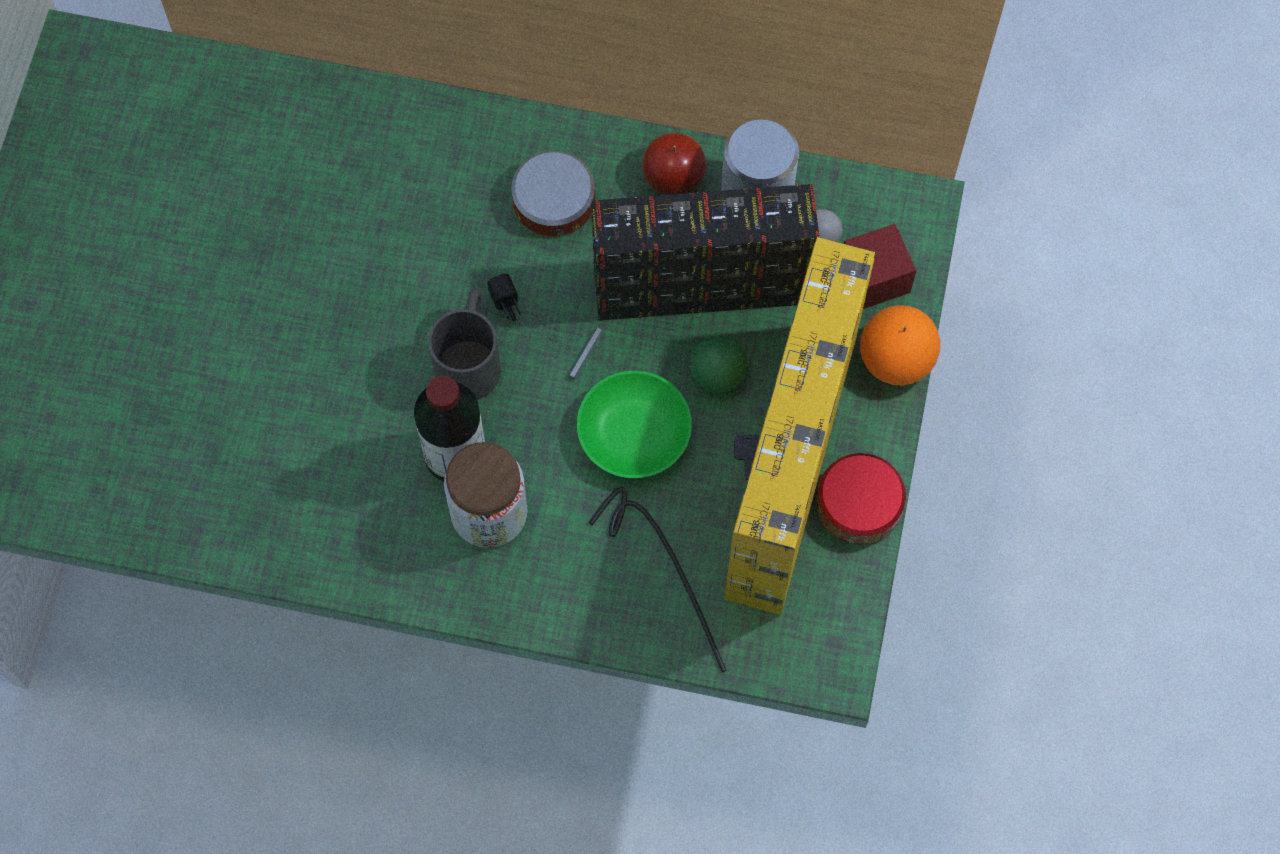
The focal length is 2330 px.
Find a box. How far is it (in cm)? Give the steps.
Pixel: (797, 426)
Edges: (748, 605), (846, 245)
Size in the image = sqrt((846 - 748)**2 + (605 - 245)**2) = 373 px
Real size ~ 35.5 cm
Depth = focal length * real size / size in the image = 2330 * 35.5 / 373 = 221.8 cm
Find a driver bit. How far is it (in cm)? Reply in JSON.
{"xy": [585, 353], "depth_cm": 233.7}
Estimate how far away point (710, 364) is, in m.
2.284
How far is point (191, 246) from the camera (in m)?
2.386
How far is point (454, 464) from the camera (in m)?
2.189
